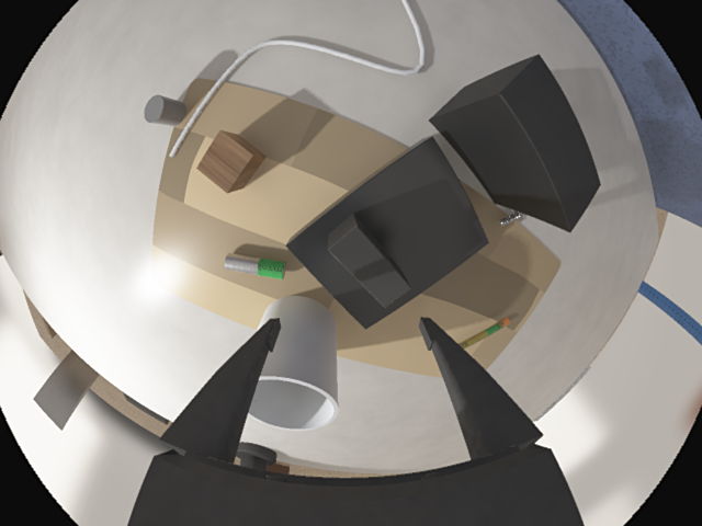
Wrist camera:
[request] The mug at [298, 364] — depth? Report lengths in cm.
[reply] Close to 13.2cm.
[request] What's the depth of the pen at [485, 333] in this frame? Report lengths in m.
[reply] About 0.230m from the camera.
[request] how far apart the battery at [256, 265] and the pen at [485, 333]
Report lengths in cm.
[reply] 24.7cm
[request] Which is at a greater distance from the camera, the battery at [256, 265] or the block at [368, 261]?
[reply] That would be the battery.
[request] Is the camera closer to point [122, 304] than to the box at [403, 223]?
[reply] Nope.
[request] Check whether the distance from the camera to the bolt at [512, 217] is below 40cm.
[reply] Yep.
